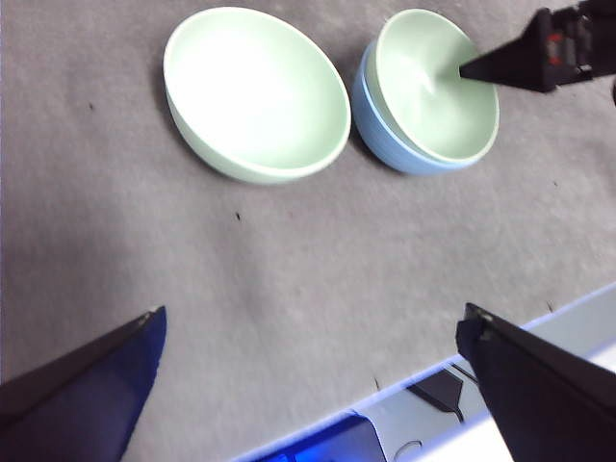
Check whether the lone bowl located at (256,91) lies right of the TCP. no
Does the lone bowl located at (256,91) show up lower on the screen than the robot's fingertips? No.
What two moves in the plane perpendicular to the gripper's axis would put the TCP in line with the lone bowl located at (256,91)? The gripper should go 4.9 centimetres left and 5.3 centimetres up.
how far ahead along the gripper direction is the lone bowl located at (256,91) 26.5 centimetres from the fingertips.
